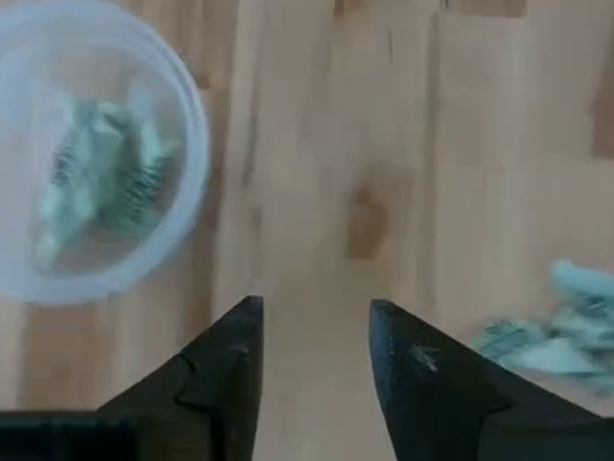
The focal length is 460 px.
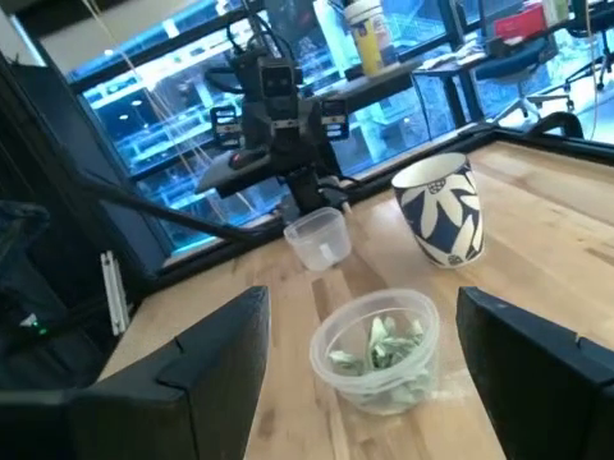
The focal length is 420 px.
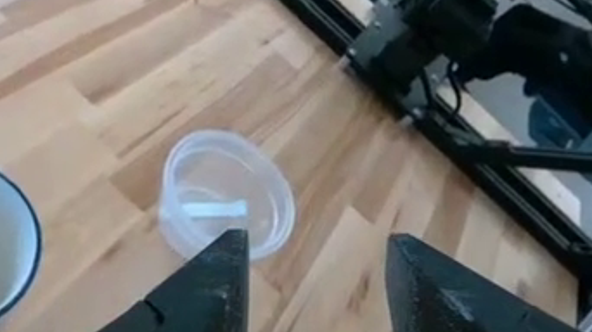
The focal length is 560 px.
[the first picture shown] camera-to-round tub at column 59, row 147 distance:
0.21 m
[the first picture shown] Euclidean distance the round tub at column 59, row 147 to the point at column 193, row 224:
0.07 m
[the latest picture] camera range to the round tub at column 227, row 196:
0.47 m
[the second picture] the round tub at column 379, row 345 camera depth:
0.32 m
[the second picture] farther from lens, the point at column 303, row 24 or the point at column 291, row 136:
The point at column 303, row 24
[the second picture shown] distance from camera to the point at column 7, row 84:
0.66 m
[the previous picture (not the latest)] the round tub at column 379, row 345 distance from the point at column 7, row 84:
0.70 m
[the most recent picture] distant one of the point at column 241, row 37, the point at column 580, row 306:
The point at column 580, row 306
